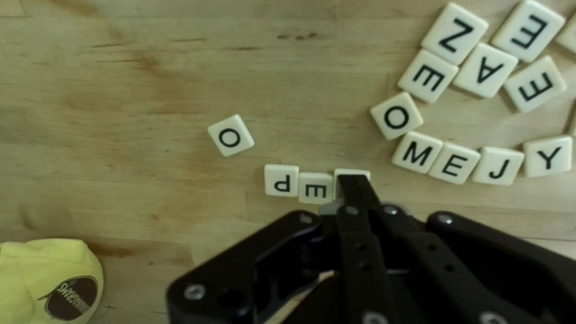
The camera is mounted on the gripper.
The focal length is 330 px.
further back: the end tile located at (352, 171) or the spot at pixel (294, 30): end tile located at (352, 171)
the end tile located at (352, 171) / the spot at pixel (294, 30) distance (inches): 3.0
depth offset the spot at pixel (99, 300) relative to the spot at pixel (443, 113) (inches): 4.5
nearer item, the spot at pixel (500, 37) vs the spot at pixel (423, 207): spot at pixel (500, 37)
